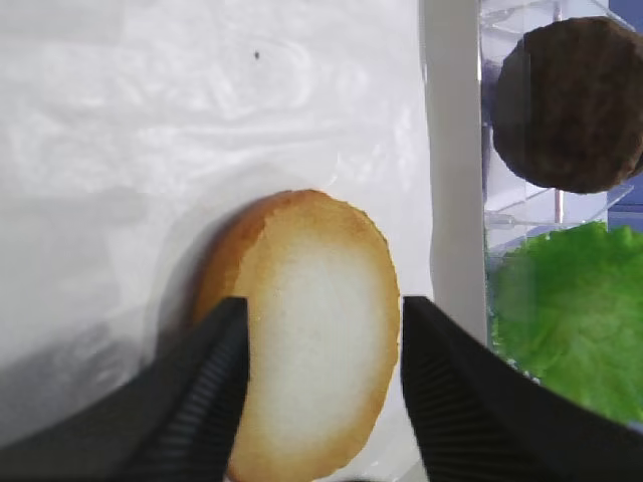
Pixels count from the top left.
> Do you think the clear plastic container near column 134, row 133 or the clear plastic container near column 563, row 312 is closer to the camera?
The clear plastic container near column 134, row 133
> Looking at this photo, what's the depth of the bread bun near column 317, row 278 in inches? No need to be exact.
6 inches
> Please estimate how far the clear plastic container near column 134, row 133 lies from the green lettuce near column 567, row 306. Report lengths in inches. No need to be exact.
10 inches
